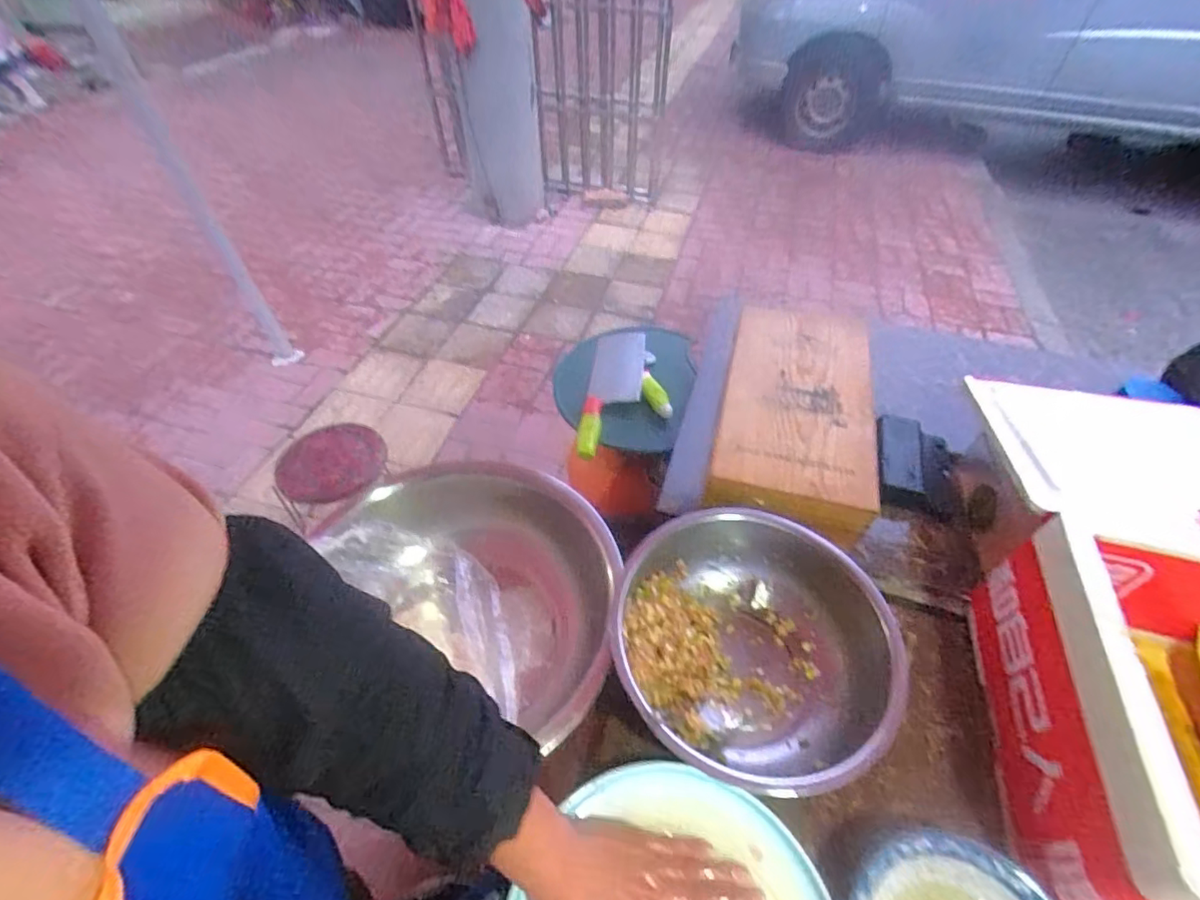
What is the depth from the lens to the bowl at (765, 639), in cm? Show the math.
Edge pixels: (613, 652), (908, 654)
Real size parallel to the image plane ~ 29.4 cm
Size in the image = sqrt((908 - 613)**2 + (654 - 652)**2) = 295 px
Focal length ~ 540 px
Depth = focal length * real size / size in the image = 540 * 29.4 / 295 = 53.8 cm
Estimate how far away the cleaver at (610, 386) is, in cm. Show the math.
Edge pixels: (622, 332), (592, 458)
Real size parallel to the image plane ~ 21.5 cm
Size in the image = sqrt((622 - 592)**2 + (458 - 332)**2) = 130 px
Depth = focal length * real size / size in the image = 540 * 21.5 / 130 = 89.3 cm
